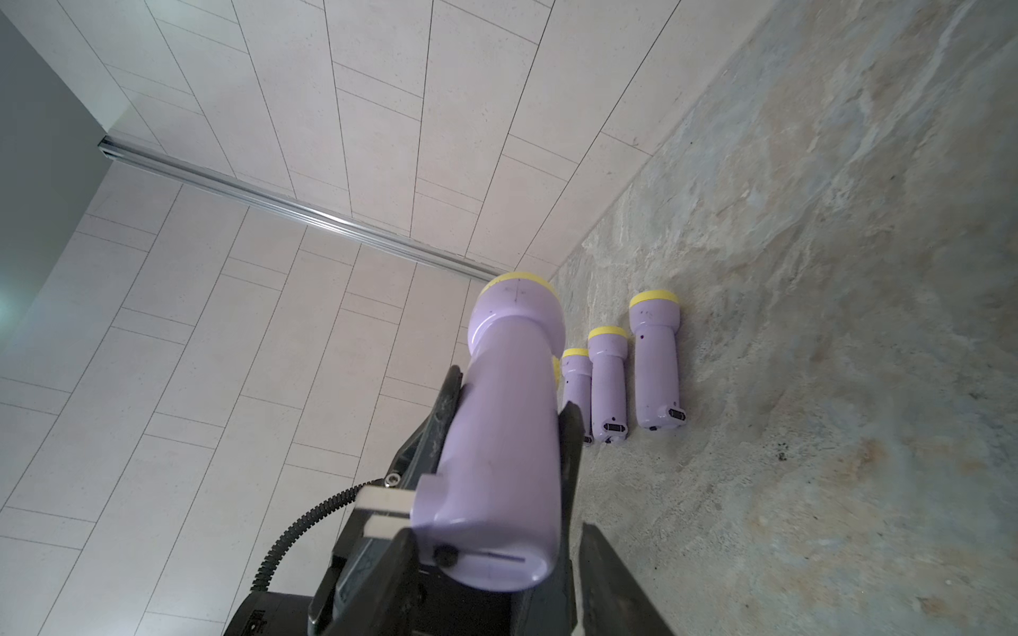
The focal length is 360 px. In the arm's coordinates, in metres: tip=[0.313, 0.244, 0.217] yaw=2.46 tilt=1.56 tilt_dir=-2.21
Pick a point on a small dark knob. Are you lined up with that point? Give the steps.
Small dark knob: pixel (445, 555)
Going straight down, the gripper lands at: (495, 541)
Error right in the picture ≈ -0.005 m
Error up in the picture ≈ -0.004 m
Picture right, in the arm's axes = (cos(yaw), sin(yaw)) = (cos(2.46), sin(2.46)) = (-0.777, 0.630)
Picture up, in the arm's axes = (-sin(yaw), cos(yaw)) = (-0.630, -0.777)
Move = error right · picture right + error up · picture up = -0.005 · (-0.777, 0.630) + (-0.004) · (-0.630, -0.777) = (0.006, 0.000) m
Target = tip + move = (0.313, 0.244) + (0.006, 0.000) = (0.319, 0.244) m
Distance to move = √(0.006² + 0.000²) = 0.006 m
Lined up (within 0.02 m)? 0.006 < 0.02, so yes
